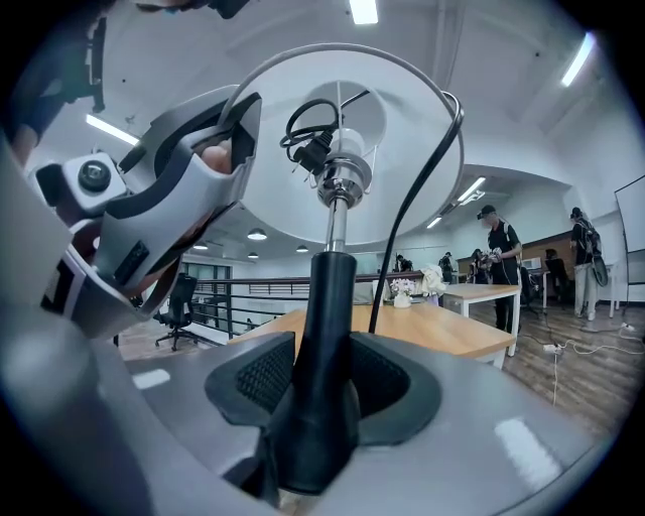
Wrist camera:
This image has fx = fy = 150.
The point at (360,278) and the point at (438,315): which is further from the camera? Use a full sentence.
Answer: Comparing the point at (438,315) and the point at (360,278), the more distant object is the point at (360,278).
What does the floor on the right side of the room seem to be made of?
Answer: Wood or wood-look planks
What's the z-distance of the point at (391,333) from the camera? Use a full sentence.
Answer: The point at (391,333) has a depth from the camera of 0.54m.
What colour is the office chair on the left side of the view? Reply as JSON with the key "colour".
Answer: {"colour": "black"}
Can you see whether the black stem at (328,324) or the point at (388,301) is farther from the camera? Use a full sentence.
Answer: Comparing the black stem at (328,324) with the point at (388,301), the object at greater depth is the point at (388,301).
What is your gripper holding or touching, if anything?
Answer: It is gripping the black stem of a lamp.
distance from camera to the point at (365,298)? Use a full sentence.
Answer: As far as I can tell, the point at (365,298) is 1.11m from the camera.
